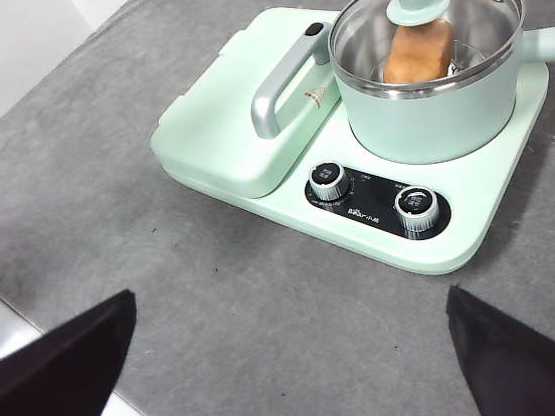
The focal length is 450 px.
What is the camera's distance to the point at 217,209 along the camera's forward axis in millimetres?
528

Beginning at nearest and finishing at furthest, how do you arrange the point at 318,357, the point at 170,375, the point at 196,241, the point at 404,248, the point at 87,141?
the point at 404,248 < the point at 318,357 < the point at 170,375 < the point at 196,241 < the point at 87,141

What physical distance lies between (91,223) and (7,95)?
107.1 centimetres

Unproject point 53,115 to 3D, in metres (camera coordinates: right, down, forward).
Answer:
(-0.375, -0.157, 0.772)

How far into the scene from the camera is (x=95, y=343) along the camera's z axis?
0.103 m

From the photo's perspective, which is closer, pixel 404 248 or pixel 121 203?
pixel 404 248

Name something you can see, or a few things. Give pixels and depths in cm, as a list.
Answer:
- lid (426, 25): 35.8 cm

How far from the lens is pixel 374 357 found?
0.375 metres

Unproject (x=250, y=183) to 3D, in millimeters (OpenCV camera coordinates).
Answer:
(-25, -23, 425)

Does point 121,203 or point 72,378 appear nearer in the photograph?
point 72,378

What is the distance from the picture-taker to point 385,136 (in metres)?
0.391

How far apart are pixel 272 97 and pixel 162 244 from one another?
0.721ft

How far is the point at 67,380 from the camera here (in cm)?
9.4

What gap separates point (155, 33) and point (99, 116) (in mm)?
208

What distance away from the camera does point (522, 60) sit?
36.6cm

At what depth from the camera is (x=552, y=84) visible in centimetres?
47.1

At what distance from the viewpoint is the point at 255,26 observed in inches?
22.21

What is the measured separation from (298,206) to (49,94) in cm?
61.5
